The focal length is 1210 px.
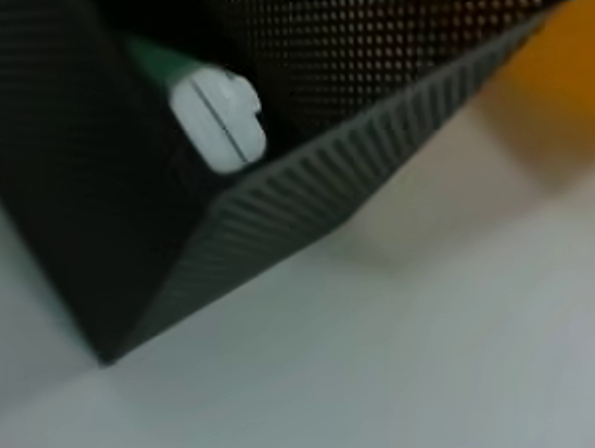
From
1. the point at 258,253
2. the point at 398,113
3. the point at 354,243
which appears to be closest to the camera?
the point at 398,113

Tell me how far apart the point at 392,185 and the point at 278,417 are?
70 mm

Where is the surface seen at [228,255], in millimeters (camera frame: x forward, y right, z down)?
(233, -13, 6)

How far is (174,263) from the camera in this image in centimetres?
20.6

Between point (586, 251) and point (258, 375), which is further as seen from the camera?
point (586, 251)

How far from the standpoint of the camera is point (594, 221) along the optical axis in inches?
12.86

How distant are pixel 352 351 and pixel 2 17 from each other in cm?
12.2

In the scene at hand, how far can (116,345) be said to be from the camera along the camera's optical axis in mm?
257

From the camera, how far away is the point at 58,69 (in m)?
0.203

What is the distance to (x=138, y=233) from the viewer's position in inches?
8.35

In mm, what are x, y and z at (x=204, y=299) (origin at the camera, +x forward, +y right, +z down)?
(271, -21, 17)

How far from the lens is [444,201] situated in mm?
316

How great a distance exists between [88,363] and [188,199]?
0.316 ft

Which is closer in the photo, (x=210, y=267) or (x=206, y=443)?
(x=210, y=267)

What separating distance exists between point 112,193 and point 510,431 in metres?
0.128

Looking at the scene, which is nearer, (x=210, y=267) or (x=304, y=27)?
(x=210, y=267)

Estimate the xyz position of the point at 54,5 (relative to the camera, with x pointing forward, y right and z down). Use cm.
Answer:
(19.0, -3.8, -3.5)

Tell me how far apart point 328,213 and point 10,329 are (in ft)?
0.248

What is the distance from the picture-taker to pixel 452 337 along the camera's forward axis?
0.986 feet

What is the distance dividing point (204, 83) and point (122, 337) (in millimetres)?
88

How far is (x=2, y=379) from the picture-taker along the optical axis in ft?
0.864

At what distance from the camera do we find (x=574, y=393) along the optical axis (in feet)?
0.998

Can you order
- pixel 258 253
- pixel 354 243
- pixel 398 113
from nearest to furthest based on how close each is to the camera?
1. pixel 398 113
2. pixel 258 253
3. pixel 354 243
